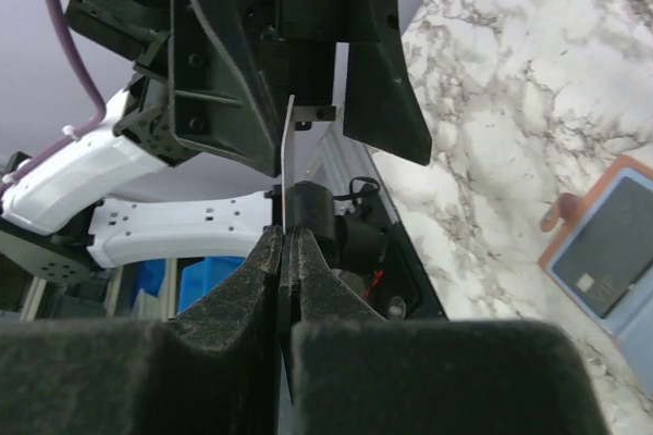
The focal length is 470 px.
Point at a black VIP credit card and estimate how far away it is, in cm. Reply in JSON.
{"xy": [635, 225], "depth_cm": 30.6}
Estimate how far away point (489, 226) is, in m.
0.433
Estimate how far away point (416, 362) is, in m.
0.032
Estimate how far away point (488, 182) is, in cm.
45.0
